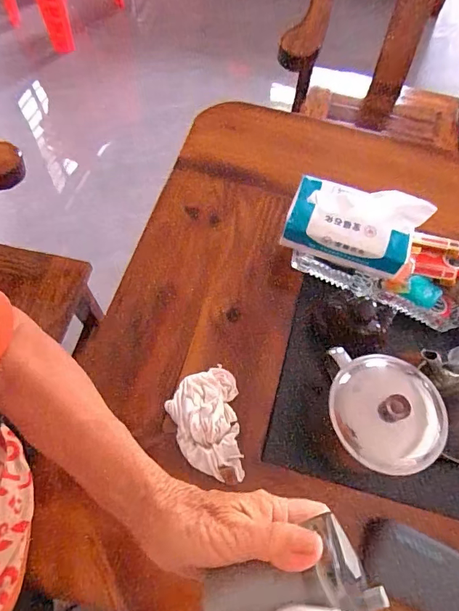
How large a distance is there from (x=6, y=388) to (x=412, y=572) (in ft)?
1.429

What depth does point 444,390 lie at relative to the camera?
0.467 m

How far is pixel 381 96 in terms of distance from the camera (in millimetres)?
1315

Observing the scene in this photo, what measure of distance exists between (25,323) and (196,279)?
310mm

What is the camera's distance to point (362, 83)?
1463 millimetres

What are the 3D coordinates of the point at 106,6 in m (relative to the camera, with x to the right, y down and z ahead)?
(-0.663, -1.614, 2.287)

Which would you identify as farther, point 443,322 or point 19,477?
point 443,322

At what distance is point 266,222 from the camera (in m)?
0.653

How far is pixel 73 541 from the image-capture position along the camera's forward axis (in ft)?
1.468

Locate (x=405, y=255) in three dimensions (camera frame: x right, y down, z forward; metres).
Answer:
(0.221, -0.063, 0.534)

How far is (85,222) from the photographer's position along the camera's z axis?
1649 millimetres

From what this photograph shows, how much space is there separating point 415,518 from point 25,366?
0.442 metres

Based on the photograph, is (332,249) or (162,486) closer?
(162,486)

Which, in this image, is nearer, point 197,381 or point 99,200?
point 197,381

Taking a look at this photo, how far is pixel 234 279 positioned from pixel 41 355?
13.07 inches

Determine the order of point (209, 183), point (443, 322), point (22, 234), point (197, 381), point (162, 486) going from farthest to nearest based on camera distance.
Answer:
point (22, 234) > point (209, 183) > point (443, 322) > point (197, 381) > point (162, 486)

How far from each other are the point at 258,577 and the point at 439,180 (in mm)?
664

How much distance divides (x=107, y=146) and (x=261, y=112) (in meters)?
1.756

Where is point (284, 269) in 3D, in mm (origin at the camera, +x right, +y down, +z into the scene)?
(80, -52, 620)

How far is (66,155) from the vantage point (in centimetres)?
259.4

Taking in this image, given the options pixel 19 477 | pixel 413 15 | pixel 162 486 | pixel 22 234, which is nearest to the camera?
pixel 162 486

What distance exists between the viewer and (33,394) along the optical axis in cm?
31.3

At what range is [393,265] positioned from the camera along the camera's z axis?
1.777ft
